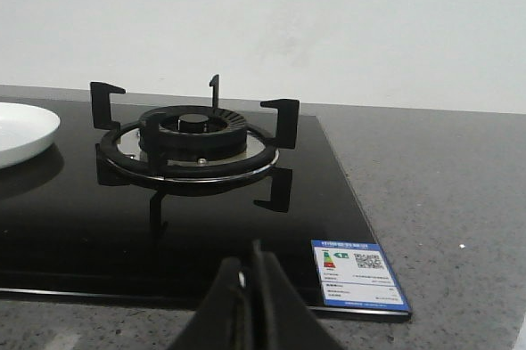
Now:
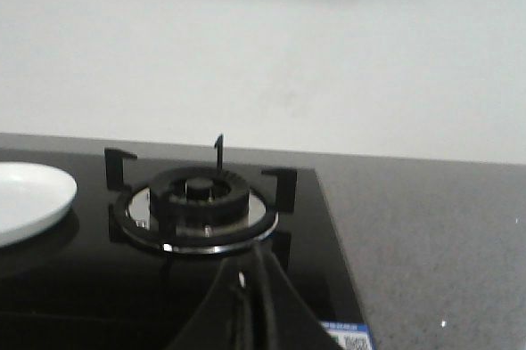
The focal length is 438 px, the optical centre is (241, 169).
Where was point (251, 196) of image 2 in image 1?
[249, 136]
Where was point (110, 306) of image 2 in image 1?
[94, 228]
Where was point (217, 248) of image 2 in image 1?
[212, 179]
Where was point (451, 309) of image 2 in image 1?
[469, 234]
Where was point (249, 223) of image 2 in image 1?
[247, 157]
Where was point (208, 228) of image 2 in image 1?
[202, 161]
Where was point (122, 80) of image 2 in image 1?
[111, 27]
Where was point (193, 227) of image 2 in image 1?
[186, 160]
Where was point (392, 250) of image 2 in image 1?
[402, 183]
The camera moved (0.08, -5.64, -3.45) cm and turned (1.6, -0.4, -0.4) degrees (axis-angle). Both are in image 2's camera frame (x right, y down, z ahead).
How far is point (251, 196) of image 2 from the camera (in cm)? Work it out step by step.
Match in image 1: (249, 136)
Lens distortion: small
Without the rotation = (249, 136) rotated by (-1.6, 0.4, 0.4) degrees = (252, 148)
Disparity in y = 148 - 196 = -48 px
Pixels from centre = 148 - 169 = -21 px
Depth = (focal length × move down - pixels from centre × move ahead) / disparity = (438 × (-5.64) - (-21) × (-3.45)) / (-48) = (-2470.32 - 72.45) / (-48) = -2542.77 / (-48) = 53.0 cm
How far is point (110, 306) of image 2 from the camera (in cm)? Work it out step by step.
Match in image 1: (94, 228)
Lens distortion: small
Without the rotation = (94, 228) rotated by (-1.6, 0.4, 0.4) degrees = (96, 239)
Disparity in y = 239 - 306 = -67 px
Pixels from centre = 239 - 169 = 70 px
Depth = (focal length × move down - pixels from centre × move ahead) / disparity = (438 × (-5.64) - 70 × (-3.45)) / (-67) = (-2470.32 - (-241.5)) / (-67) = -2228.82 / (-67) = 33.3 cm
